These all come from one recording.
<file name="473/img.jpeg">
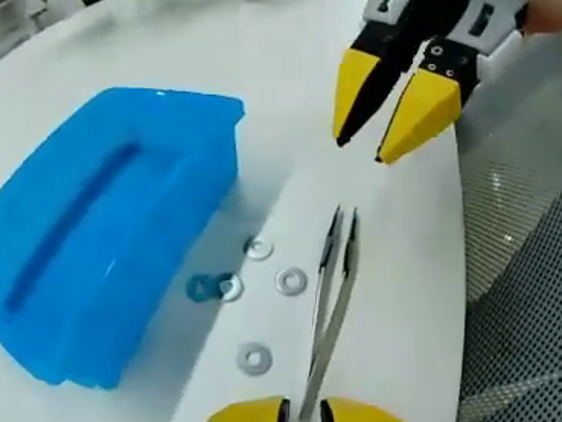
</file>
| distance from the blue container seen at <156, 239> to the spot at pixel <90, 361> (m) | 0.06 |
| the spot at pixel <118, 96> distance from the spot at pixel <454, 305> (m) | 0.26 |
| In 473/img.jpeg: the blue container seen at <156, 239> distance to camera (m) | 0.14 |
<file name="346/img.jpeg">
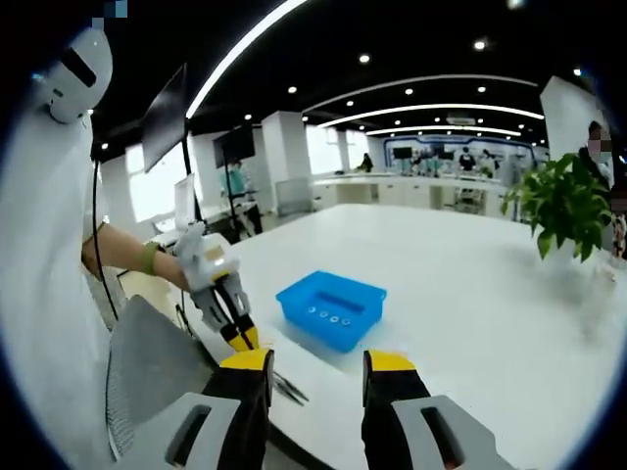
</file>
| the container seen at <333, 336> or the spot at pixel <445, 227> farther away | spot at pixel <445, 227> |
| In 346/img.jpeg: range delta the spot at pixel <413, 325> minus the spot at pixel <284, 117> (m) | -3.28 |
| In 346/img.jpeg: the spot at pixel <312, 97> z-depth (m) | 3.39 |
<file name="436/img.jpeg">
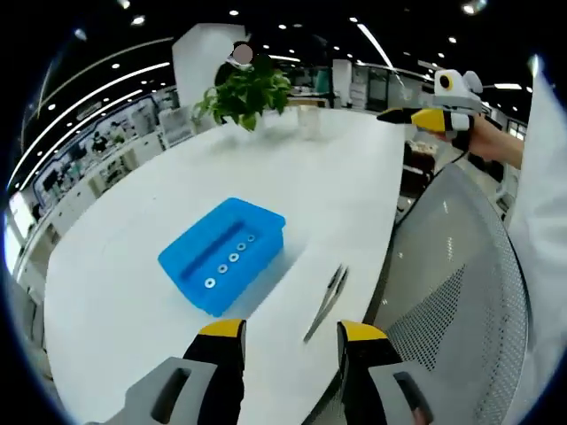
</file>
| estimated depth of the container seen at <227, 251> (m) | 0.29 |
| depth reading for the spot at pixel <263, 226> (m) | 0.30 |
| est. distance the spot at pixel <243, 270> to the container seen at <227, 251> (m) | 0.08 |
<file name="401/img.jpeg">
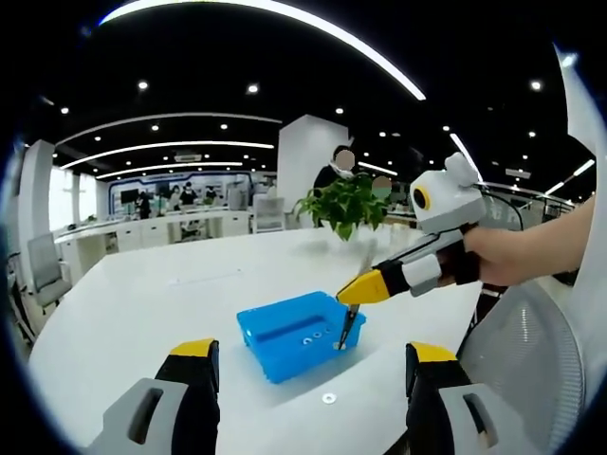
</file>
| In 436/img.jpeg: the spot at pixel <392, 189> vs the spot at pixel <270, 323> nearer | spot at pixel <270, 323> |
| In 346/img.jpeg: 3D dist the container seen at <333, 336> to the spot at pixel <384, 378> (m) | 0.23 |
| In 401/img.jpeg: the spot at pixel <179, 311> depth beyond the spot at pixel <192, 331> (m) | 0.05 |
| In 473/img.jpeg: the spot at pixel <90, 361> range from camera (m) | 0.10 |
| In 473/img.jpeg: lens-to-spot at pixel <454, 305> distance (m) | 0.15 |
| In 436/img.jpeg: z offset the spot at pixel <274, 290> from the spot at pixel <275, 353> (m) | 0.06 |
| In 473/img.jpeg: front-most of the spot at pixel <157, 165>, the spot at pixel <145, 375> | spot at pixel <145, 375> |
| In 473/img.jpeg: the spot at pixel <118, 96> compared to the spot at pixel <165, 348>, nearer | spot at pixel <165, 348> |
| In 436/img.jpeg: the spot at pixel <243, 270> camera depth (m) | 0.22 |
